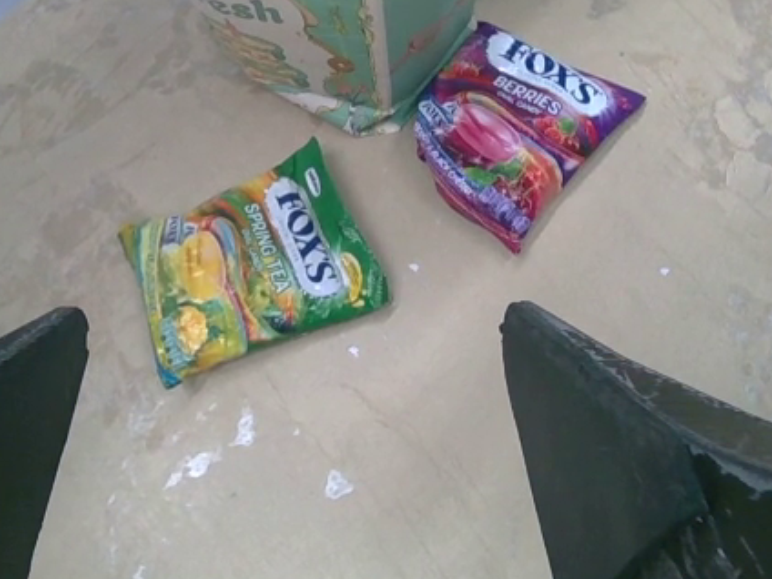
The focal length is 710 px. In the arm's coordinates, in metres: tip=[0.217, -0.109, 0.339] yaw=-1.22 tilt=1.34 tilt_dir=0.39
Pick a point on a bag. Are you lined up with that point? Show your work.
Bag: at (335, 13)
Where the gripper would land if lowered straight down: (405, 498)
Offset right in the image: about -0.016 m
Offset up in the image: about 0.252 m
Image right, in the arm's axes = (cos(yaw), sin(yaw)) = (cos(-1.22), sin(-1.22)) = (0.344, -0.939)
Image up, in the arm's axes = (-sin(yaw), cos(yaw)) = (0.939, 0.344)
Move = offset right * image right + offset up * image up = -0.016 * (0.344, -0.939) + 0.252 * (0.939, 0.344) = (0.231, 0.102) m
Goal = tip + move = (0.217, -0.109) + (0.231, 0.102) = (0.448, -0.007) m
Length of the move = sqrt(0.231^2 + 0.102^2) = 0.253 m
Lined up (within 0.02 m)? 0.253 >= 0.02, so no
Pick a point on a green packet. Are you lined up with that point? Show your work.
Green packet: at (268, 263)
Where the gripper would land if lowered straight down: (405, 498)
Offset right in the image: about -0.083 m
Offset up in the image: about 0.146 m
Image right, in the arm's axes = (cos(yaw), sin(yaw)) = (cos(-1.22), sin(-1.22)) = (0.344, -0.939)
Image up, in the arm's axes = (-sin(yaw), cos(yaw)) = (0.939, 0.344)
Move = offset right * image right + offset up * image up = -0.083 * (0.344, -0.939) + 0.146 * (0.939, 0.344) = (0.109, 0.128) m
Goal = tip + move = (0.217, -0.109) + (0.109, 0.128) = (0.326, 0.019) m
Length of the move = sqrt(0.109^2 + 0.128^2) = 0.168 m
Lined up (within 0.02 m)? 0.168 >= 0.02, so no
